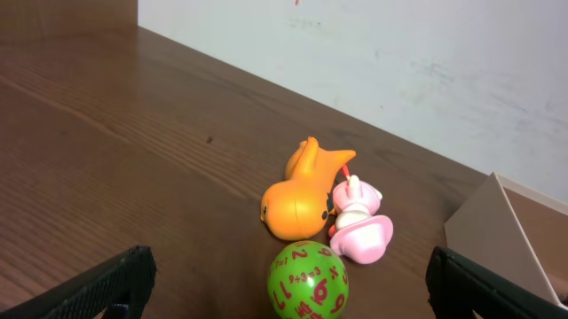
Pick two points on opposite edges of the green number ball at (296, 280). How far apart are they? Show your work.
Real size ~ 6.2 cm
Opposite edges: (268, 280), (348, 280)
Apparent size = 348 - 268 = 80 px
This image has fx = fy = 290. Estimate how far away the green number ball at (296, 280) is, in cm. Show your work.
Distance from the camera = focal length * real size / apparent size = 290 * 6.2 / 80 = 22.5 cm
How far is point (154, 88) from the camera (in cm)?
47.3
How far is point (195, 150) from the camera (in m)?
0.38
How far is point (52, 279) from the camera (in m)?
0.22
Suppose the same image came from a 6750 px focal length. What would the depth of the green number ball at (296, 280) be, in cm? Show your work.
Distance from the camera = focal length * real size / apparent size = 6750 * 6.2 / 80 = 523.1 cm
